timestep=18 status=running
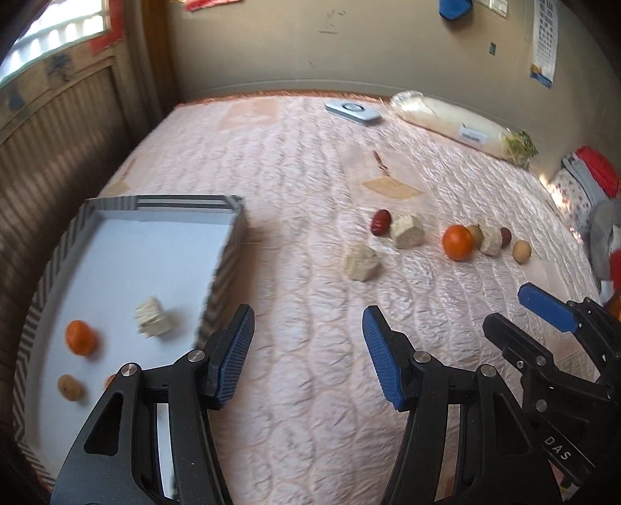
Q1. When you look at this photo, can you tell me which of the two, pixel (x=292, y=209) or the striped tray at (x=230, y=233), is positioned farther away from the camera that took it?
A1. pixel (x=292, y=209)

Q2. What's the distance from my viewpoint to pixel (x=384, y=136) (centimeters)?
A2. around 34.0 cm

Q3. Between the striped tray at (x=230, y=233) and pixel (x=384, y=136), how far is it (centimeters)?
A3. around 30.5 cm

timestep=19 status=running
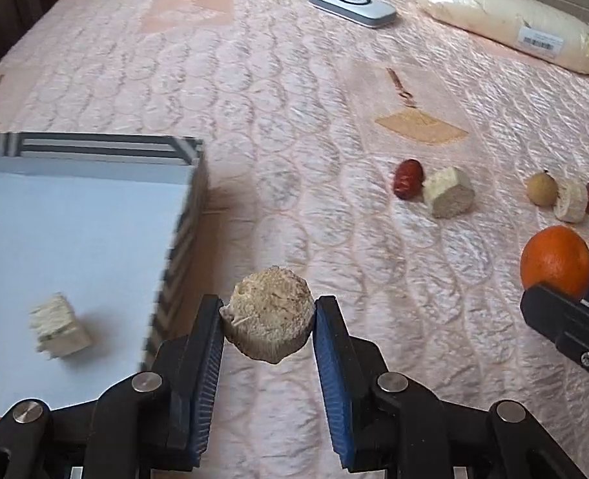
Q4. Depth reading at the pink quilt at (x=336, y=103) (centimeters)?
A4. around 29.4 cm

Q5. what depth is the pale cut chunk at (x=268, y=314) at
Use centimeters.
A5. around 11.3 cm

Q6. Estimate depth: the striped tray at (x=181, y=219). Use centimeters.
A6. around 17.4 cm

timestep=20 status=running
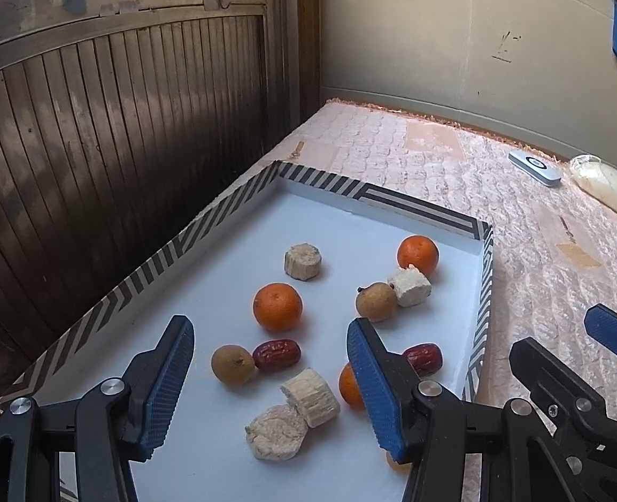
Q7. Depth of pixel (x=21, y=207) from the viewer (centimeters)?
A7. around 21.1 cm

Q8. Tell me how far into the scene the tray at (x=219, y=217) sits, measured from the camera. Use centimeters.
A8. around 27.1 cm

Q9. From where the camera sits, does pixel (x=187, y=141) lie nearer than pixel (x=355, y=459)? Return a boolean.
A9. false

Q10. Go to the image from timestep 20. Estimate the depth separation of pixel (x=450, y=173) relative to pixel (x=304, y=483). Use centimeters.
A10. around 27.5 cm

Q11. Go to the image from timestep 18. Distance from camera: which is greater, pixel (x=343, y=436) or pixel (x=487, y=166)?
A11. pixel (x=487, y=166)

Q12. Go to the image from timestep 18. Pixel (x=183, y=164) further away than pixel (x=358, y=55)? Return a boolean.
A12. false

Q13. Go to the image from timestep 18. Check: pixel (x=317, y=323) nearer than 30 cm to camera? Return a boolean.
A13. true

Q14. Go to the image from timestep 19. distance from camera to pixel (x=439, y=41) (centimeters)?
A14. around 38.4 cm

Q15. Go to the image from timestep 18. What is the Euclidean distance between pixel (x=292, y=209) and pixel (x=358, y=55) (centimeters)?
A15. around 61.9 cm

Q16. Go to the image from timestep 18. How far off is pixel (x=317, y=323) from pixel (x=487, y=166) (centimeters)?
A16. around 41.3 cm

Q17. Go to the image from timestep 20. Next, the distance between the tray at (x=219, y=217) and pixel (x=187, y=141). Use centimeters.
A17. around 23.9 cm

